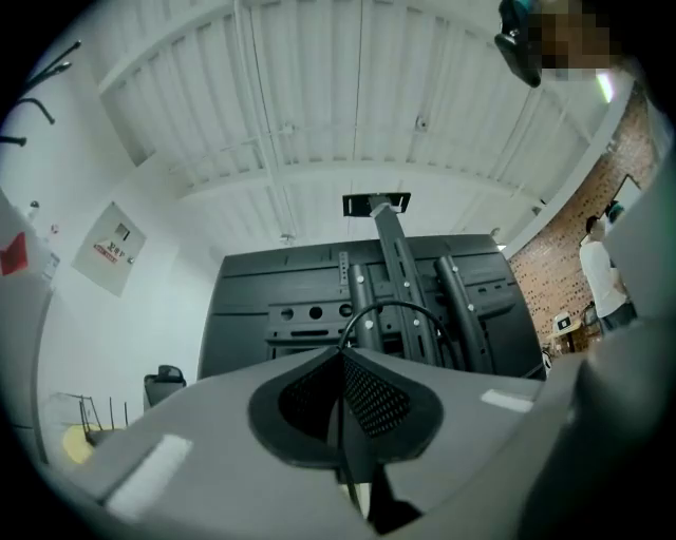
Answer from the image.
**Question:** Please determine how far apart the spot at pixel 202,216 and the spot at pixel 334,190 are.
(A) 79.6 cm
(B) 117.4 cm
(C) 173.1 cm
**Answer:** (C) 173.1 cm

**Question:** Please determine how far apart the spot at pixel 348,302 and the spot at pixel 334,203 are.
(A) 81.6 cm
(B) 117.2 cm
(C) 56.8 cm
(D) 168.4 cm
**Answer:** (D) 168.4 cm

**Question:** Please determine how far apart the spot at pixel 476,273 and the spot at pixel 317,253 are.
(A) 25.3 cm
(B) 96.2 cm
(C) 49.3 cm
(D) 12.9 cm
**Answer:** (C) 49.3 cm

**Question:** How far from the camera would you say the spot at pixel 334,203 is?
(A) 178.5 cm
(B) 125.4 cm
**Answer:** (A) 178.5 cm

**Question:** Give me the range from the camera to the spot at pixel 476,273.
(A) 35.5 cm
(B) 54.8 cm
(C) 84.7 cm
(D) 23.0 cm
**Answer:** (A) 35.5 cm

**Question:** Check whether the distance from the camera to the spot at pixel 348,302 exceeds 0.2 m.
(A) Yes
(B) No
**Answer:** (A) Yes

